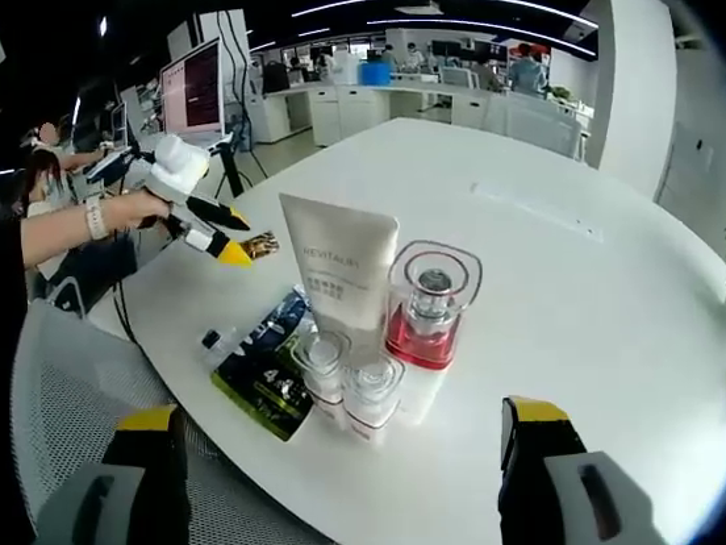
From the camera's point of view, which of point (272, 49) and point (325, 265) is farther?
point (272, 49)

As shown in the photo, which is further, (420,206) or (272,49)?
(272,49)

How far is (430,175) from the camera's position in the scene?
566 millimetres

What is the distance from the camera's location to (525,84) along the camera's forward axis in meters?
2.547

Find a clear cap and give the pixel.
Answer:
[432,304]

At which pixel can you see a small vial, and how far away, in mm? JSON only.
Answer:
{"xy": [212, 340], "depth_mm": 281}

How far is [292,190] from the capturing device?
550mm

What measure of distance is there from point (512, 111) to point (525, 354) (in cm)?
126.9

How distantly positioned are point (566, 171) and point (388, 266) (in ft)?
2.837

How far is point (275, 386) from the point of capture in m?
0.239

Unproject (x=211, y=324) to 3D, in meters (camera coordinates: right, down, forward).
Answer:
(-0.186, 0.063, 0.300)

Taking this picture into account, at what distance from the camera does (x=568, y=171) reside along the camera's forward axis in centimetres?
64.2

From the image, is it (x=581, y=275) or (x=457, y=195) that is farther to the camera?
(x=457, y=195)

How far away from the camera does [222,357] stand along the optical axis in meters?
0.265

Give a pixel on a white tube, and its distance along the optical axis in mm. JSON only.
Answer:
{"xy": [339, 274], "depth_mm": 132}

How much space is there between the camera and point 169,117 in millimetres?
537

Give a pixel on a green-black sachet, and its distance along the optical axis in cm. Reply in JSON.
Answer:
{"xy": [265, 370], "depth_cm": 25.2}

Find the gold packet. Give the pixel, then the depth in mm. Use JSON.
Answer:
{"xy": [258, 245], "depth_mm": 400}

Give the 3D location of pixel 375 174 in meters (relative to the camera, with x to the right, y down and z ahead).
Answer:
(0.029, -0.214, 0.577)

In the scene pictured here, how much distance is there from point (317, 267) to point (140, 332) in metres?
0.337

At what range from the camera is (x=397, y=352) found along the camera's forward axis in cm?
13.3

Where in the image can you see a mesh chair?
(83,390)

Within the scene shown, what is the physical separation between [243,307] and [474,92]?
107.73 inches
